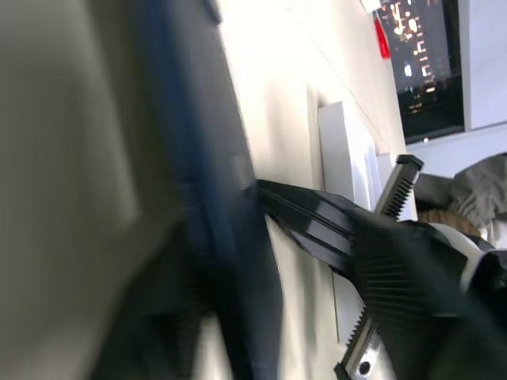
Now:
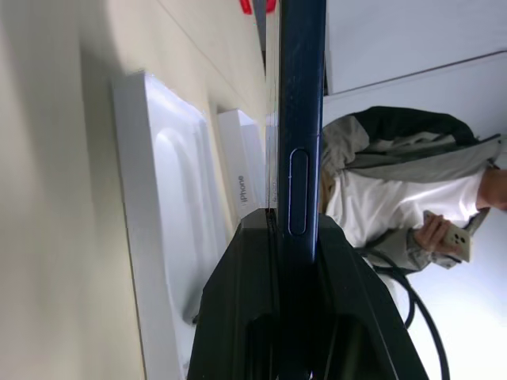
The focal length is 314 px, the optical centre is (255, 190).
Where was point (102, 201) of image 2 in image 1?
hidden
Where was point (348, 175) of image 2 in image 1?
[499, 226]
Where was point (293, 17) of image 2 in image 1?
moved
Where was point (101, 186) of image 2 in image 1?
hidden
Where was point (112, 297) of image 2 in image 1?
[303, 301]
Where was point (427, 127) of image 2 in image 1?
out of view
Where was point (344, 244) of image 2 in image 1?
on the gripper
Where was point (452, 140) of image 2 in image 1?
out of view
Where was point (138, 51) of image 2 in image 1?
[317, 98]
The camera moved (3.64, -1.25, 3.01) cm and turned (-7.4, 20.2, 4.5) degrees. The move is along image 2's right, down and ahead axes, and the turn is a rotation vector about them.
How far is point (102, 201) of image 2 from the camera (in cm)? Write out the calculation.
Match in image 1: hidden, so can't triangulate
Depth ~ 15.4 cm
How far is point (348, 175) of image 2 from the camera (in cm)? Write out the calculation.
Match in image 1: (499, 226)
Lens distortion: small
Corrected for the turn = (499, 226) rotated by (7.4, -20.2, -4.5) degrees = (355, 170)
Parallax in x = 355 - 348 = 7 px, too small to triangulate
Depth ~ 92.6 cm
